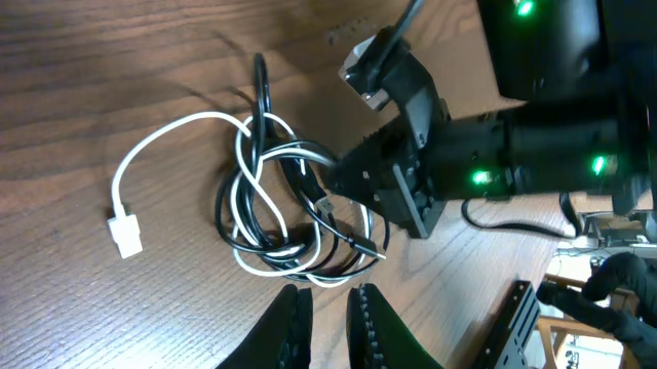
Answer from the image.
1. Depth to the small plug seen at (124, 226), please.
0.202 meters
2. How much lateral travel brings the tool tip in line with the small plug seen at (124, 226)?
Left: 0.125 meters
